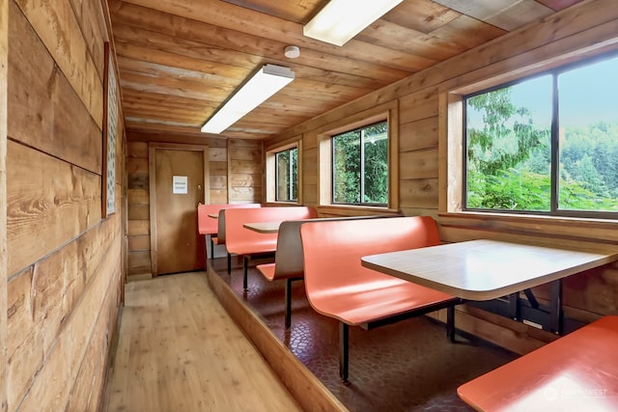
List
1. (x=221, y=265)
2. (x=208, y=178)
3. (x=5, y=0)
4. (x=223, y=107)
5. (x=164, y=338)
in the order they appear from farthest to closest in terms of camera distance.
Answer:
(x=208, y=178)
(x=221, y=265)
(x=223, y=107)
(x=164, y=338)
(x=5, y=0)

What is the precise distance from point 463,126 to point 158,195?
13.4 ft

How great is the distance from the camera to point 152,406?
1769mm

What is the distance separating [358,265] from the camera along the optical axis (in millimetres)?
2023

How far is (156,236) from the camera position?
4621 mm

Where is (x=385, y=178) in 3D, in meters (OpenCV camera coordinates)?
(0.73, -0.26, 3.01)

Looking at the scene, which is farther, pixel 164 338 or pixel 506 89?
pixel 164 338

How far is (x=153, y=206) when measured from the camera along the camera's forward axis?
15.0 feet

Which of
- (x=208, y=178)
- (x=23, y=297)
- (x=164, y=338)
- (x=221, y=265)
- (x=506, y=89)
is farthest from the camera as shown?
(x=208, y=178)

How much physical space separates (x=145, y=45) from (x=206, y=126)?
2090 mm

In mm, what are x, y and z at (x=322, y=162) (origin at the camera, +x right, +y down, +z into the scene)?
(155, -515, 3762)

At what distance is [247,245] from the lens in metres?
3.39

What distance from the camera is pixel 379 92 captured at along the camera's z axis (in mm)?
2889

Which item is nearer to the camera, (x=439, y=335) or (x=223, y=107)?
(x=439, y=335)

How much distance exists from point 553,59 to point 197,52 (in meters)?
2.10

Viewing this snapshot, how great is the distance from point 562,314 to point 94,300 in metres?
2.28

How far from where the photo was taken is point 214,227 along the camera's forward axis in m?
4.57

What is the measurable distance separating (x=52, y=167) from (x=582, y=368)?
1.60 meters

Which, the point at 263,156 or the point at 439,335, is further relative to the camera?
the point at 263,156

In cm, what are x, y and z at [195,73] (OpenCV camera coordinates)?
(-87, -101, 243)

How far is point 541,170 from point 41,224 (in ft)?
7.59

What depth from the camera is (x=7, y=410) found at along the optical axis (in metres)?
0.47

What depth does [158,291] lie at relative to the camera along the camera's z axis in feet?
12.9
